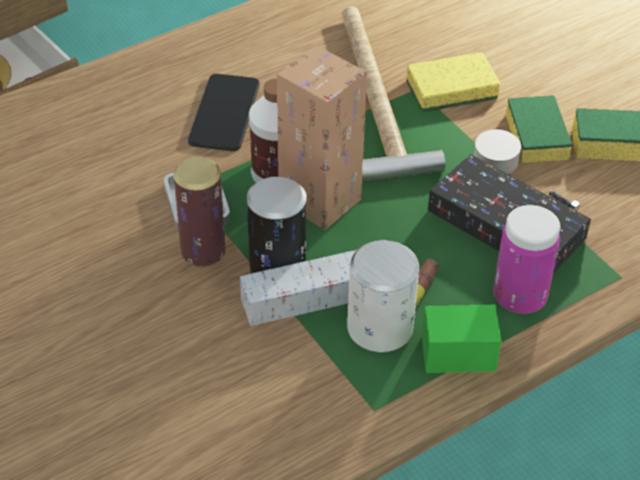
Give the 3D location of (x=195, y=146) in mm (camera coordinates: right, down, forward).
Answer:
(-160, -120, 1664)

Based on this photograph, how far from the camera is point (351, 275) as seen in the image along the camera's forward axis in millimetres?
1378

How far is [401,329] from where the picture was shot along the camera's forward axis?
1412 millimetres

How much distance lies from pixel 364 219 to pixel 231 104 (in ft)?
0.88

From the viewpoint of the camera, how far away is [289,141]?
1.51m

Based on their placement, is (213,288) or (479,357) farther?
(213,288)

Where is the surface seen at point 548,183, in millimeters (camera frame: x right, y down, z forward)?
(288, -71, 1627)

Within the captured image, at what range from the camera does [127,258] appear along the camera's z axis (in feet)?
5.02

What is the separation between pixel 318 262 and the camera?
1.47 meters

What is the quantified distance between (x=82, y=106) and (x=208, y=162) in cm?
34.1

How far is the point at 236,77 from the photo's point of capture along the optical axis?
175.1 centimetres

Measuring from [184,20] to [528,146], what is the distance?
1.87m

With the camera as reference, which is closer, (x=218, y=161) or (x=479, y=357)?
(x=479, y=357)

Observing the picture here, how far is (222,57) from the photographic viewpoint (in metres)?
1.79

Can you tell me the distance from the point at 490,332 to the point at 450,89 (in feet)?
1.43

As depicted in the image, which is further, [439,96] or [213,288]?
[439,96]

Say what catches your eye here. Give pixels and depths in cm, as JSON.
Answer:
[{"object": "box", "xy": [322, 132], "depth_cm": 145.6}, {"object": "sponge", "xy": [452, 82], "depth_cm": 171.8}]

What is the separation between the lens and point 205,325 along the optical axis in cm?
146.2
